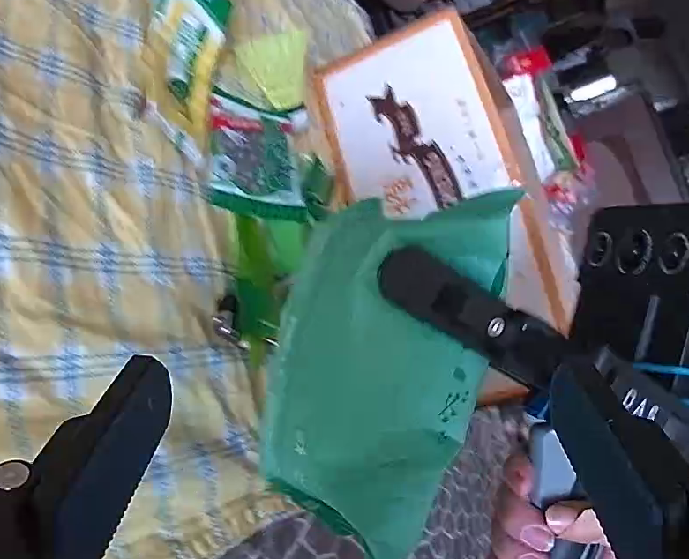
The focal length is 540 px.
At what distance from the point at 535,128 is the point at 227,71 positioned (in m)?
0.601

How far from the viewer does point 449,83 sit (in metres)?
0.441

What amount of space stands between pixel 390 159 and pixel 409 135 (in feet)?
0.088

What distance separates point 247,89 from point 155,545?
1.030 ft

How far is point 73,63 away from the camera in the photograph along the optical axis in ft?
0.753

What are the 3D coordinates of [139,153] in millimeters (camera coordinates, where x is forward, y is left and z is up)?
(261, 106, 63)

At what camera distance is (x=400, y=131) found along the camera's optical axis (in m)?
0.462

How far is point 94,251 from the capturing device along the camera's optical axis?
0.730ft

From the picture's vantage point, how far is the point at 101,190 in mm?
233

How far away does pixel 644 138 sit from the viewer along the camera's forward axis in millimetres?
2068

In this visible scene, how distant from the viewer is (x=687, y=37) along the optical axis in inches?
128.62

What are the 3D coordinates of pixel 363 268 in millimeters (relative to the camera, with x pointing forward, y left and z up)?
(162, -6, 3)

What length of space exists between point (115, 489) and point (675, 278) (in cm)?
21.7

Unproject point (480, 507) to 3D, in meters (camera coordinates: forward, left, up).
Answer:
(0.579, -0.154, -0.267)

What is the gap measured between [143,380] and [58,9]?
8.78 inches

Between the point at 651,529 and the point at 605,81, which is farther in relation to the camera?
the point at 605,81

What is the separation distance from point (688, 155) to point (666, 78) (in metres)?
1.911

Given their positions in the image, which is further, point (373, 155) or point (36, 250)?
point (373, 155)

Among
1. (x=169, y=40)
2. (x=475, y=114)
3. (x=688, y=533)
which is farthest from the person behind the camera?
(x=475, y=114)

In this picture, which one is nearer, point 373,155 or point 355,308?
point 355,308

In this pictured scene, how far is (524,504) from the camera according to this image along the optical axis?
8.60 inches

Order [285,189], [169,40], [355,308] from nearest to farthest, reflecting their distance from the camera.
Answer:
[355,308] → [169,40] → [285,189]

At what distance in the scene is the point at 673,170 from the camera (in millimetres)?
2017
